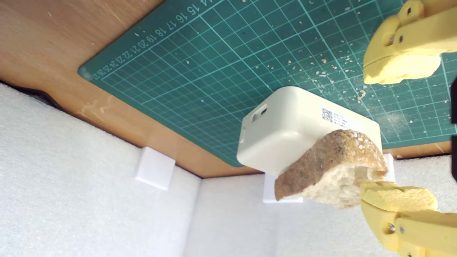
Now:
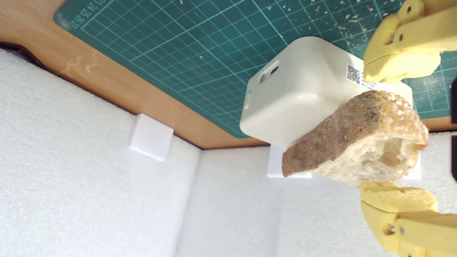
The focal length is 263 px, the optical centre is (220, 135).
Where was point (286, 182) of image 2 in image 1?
[281, 207]
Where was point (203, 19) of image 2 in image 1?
[204, 73]
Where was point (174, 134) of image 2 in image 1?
[176, 164]
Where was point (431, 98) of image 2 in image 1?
[397, 131]
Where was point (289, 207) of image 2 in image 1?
[284, 230]
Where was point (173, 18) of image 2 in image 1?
[180, 73]
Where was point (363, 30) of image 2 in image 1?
[331, 81]
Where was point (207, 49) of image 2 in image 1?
[207, 95]
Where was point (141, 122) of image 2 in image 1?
[146, 155]
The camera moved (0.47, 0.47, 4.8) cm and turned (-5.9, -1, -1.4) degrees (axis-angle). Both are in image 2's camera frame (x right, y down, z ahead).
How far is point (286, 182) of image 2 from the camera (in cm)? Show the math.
Same point in image 1: (281, 207)
Lens distortion: small
Corrected for the turn = (281, 207) rotated by (5.9, 1, 1.4) degrees = (283, 180)
Parallax in x = 283 - 286 = -3 px, too small to triangulate
Depth ≈ 42.7 cm
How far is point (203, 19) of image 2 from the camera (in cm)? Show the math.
Same point in image 1: (204, 73)
Lens distortion: small
Corrected for the turn = (204, 73) rotated by (5.9, 1, 1.4) degrees = (210, 43)
Parallax in y = 43 - 19 = 24 px
Pixels from centre = 43 - 135 = -92 px
Depth = (focal length · move down - pixels from centre · move ahead) / parallax = (263 · 0.47 - (-92) · 4.8) / 24 = (123.61 - (-441.6)) / 24 = 565.21 / 24 = 23.6 cm
